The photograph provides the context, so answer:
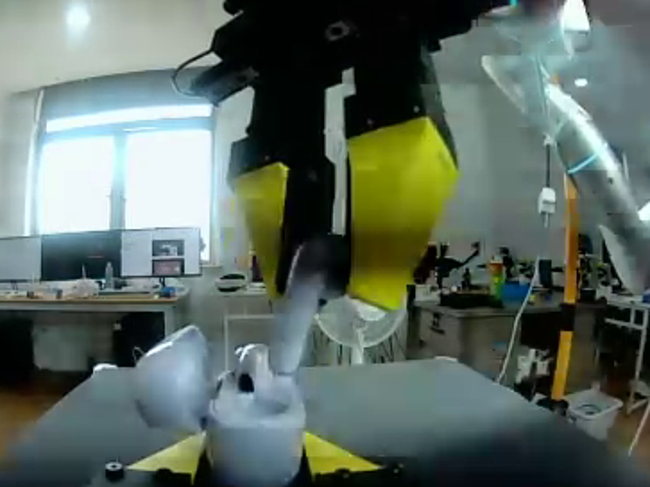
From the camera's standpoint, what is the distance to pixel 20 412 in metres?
1.53

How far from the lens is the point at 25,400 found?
1703 millimetres

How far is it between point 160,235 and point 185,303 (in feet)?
1.60

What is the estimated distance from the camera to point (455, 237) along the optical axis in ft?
9.77

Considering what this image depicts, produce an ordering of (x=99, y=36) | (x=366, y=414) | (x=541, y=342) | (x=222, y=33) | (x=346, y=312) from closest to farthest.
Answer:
(x=222, y=33), (x=366, y=414), (x=346, y=312), (x=541, y=342), (x=99, y=36)

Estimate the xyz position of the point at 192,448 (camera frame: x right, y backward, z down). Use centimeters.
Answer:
(-3.6, -9.1, 5.9)

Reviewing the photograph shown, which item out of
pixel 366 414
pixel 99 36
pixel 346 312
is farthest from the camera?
pixel 99 36

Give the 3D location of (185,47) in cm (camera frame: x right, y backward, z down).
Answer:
(-95.2, -241.1, -150.4)

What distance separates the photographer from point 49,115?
2.49m

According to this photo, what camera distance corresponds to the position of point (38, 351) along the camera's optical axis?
2.24m

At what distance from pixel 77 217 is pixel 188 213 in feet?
3.10

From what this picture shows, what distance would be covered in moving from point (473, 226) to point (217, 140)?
7.157 feet

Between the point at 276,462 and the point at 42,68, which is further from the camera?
the point at 42,68

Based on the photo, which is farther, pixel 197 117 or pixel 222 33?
pixel 197 117

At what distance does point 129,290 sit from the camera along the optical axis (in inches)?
82.55

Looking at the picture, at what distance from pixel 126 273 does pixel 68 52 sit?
1753 millimetres

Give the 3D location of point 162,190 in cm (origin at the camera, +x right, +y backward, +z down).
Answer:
(-124.3, -272.1, -43.8)

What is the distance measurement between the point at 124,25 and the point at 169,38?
0.35 meters

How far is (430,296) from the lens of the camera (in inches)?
72.89

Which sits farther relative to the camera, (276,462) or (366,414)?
(366,414)

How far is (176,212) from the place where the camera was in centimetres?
272.7

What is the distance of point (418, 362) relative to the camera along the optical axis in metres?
0.70

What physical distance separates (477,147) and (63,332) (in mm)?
3752
